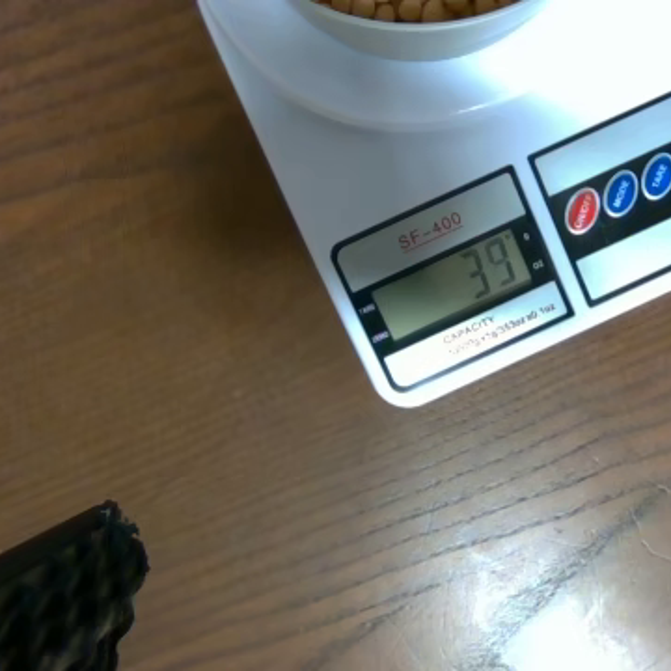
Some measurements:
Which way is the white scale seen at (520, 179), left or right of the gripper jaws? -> Right
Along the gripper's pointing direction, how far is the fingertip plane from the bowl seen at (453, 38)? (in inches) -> 3.8 inches
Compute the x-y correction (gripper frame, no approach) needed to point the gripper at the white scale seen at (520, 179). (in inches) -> 1.3 inches right, then 1.2 inches up
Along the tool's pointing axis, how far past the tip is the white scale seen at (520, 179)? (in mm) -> 134 millimeters
